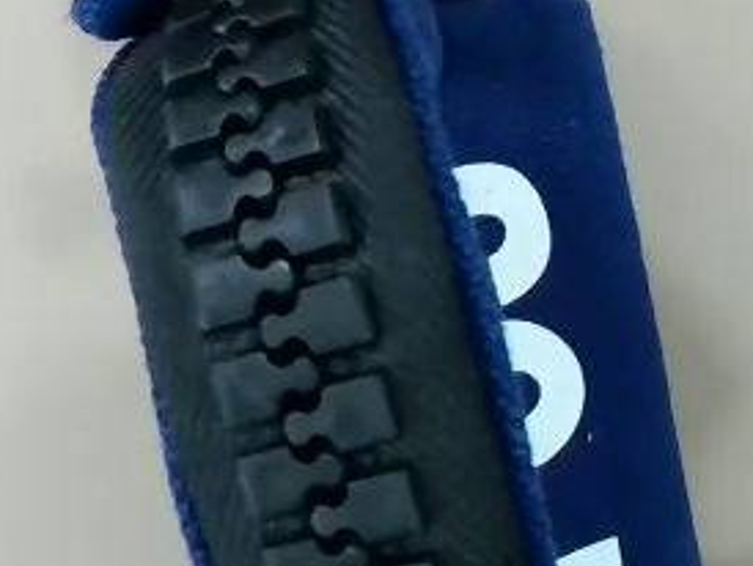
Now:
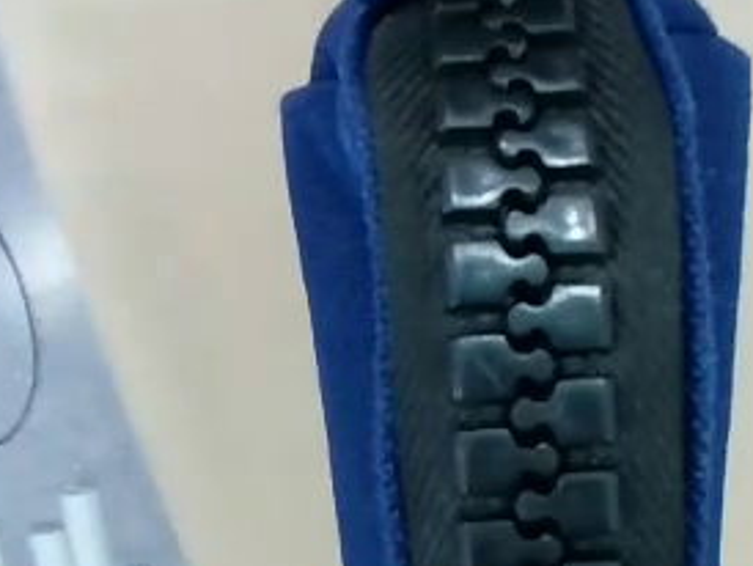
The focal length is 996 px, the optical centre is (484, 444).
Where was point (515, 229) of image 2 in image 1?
moved
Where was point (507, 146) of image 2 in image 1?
moved
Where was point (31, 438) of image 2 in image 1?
out of view
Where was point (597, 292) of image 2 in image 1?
moved
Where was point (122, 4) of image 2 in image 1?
out of view
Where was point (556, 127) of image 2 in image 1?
moved
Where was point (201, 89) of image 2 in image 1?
out of view
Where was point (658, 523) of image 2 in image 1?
on the gripper
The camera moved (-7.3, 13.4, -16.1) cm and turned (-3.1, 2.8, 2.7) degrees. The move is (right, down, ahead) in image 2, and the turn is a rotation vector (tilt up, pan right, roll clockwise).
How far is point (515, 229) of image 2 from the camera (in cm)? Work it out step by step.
In image 1: it moved, so can't triangulate
Depth ~ 7.3 cm
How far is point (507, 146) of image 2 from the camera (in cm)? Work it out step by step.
In image 1: it moved, so can't triangulate
Depth ~ 7.3 cm
